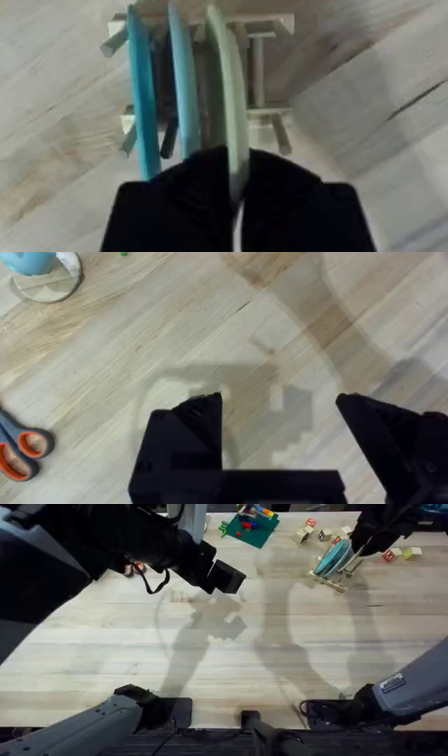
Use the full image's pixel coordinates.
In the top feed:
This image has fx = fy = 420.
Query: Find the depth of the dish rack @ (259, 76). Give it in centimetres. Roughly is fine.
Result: The dish rack @ (259, 76) sits about 31 cm away.
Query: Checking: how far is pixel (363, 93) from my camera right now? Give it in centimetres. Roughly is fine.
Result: 32 cm or so.
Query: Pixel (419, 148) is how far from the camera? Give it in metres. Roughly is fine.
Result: It's 0.34 m away.
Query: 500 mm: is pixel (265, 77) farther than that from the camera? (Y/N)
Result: N
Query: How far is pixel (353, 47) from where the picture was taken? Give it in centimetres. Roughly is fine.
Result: Roughly 30 cm from the viewpoint.
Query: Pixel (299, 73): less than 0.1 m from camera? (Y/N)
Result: N
